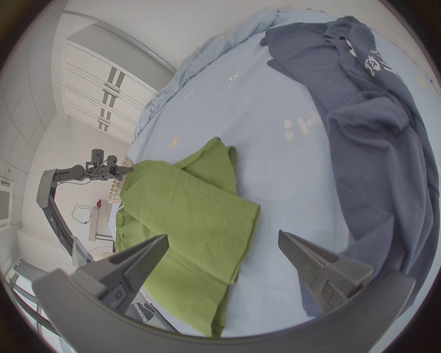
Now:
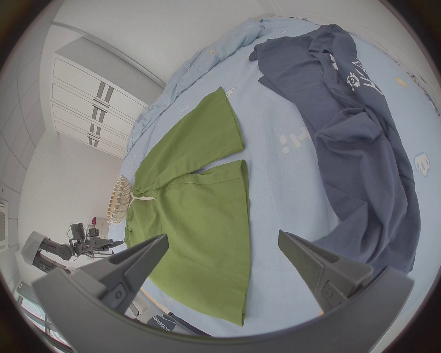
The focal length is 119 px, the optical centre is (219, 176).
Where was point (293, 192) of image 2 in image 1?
[293, 189]
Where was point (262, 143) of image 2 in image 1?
[263, 128]
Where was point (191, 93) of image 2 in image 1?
[199, 79]
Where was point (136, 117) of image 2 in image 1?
[146, 103]
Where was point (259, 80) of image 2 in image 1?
[267, 62]
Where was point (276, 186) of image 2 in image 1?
[272, 179]
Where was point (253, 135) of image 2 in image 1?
[253, 119]
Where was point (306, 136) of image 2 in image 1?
[316, 121]
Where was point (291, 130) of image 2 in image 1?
[299, 114]
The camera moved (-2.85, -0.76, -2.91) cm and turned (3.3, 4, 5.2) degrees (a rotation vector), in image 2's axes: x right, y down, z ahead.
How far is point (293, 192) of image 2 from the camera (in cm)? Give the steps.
In image 1: (293, 189)
Lens distortion: too large to triangulate
Estimated depth ~ 13.8 cm
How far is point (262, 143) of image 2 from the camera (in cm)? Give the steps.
In image 1: (263, 128)
Lens distortion: small
Corrected for the turn = (263, 128) rotated by (-3.3, -4, -5.2) degrees = (249, 133)
Disparity in x = 249 - 262 = -13 px
Pixels from centre = 249 - 219 = 30 px
Depth = (focal length * move right - pixels from centre * move ahead) / disparity = (119 * (-2.85) - 30 * (-2.91)) / (-13) = (-339.15 - (-87.3)) / (-13) = -251.85 / (-13) = 19.4 cm
